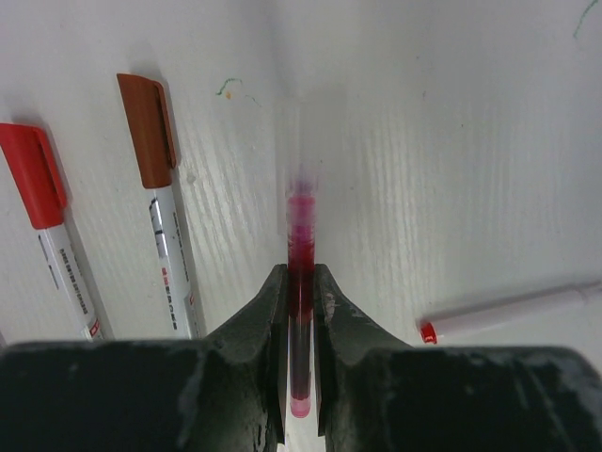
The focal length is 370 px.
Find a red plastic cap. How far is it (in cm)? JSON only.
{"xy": [25, 146], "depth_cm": 13.6}
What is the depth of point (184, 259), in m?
0.155
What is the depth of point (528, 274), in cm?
16.3
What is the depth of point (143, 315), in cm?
16.6
